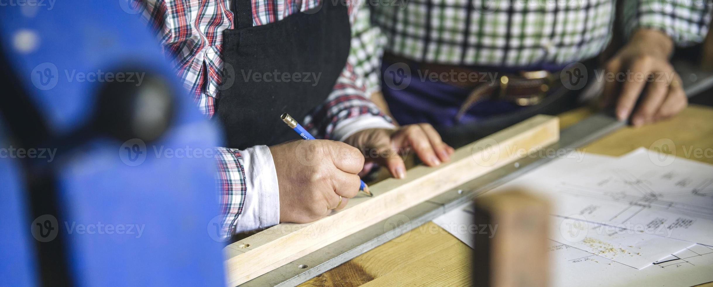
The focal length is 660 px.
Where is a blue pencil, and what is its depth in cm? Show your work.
Location: (310, 136)
Edge pixels: (282, 113), (373, 196)
Size in pixels = sqrt((373 - 282)^2 + (196 - 113)^2) = 123 px
True size: about 12.1 cm
Distance = focal length * true size / size in pixels = 660 * 12.1 / 123 = 64.9 cm
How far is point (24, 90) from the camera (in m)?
0.372
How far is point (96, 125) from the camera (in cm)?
38.7
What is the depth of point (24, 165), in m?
0.385
